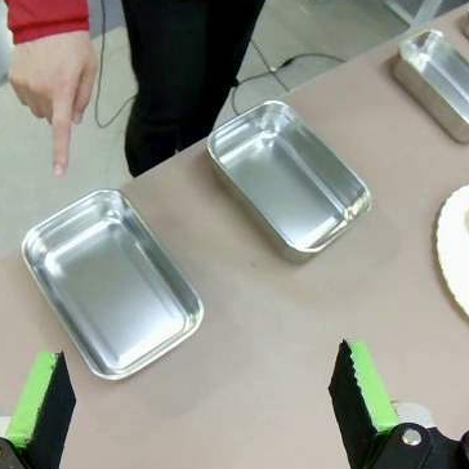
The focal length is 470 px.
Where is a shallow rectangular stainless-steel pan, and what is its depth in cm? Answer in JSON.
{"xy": [290, 181], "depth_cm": 57.6}
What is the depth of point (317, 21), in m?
1.929
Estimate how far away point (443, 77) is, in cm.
66.3
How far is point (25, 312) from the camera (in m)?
0.505
